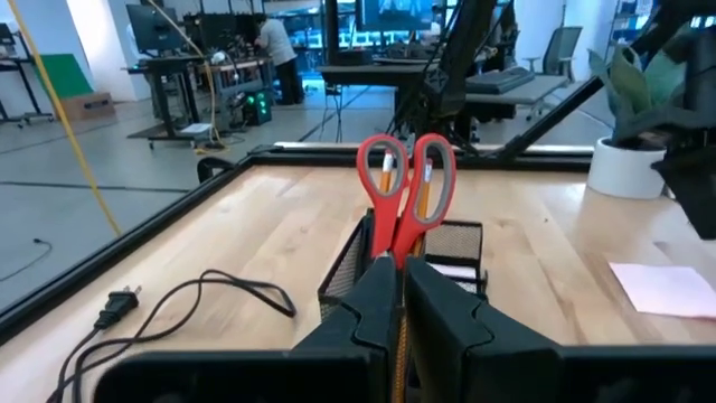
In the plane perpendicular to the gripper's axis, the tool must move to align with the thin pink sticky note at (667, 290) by 29 centimeters to the right and 14 centimeters down.
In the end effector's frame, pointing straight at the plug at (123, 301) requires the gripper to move down.
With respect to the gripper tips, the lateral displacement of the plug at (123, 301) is 24 centimeters to the left.
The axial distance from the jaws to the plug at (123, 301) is 20 centimeters.
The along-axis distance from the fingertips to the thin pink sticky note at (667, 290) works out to 21 centimeters.
